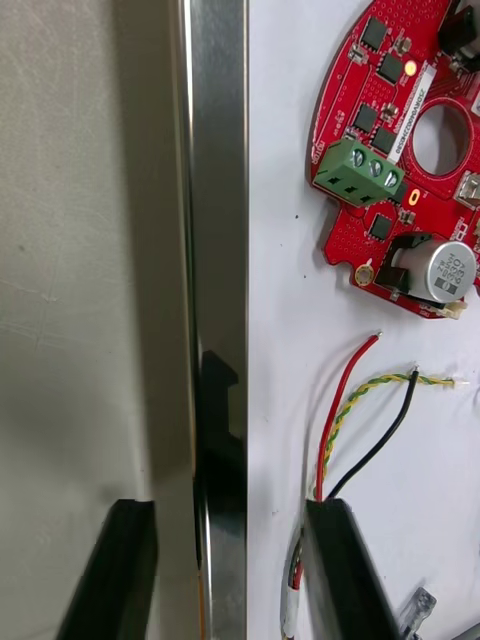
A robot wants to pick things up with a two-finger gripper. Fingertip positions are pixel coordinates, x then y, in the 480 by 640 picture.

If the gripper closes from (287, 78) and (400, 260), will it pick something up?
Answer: No

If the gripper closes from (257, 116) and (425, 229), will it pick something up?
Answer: No

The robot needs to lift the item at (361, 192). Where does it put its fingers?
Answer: [[316, 235], [380, 119]]

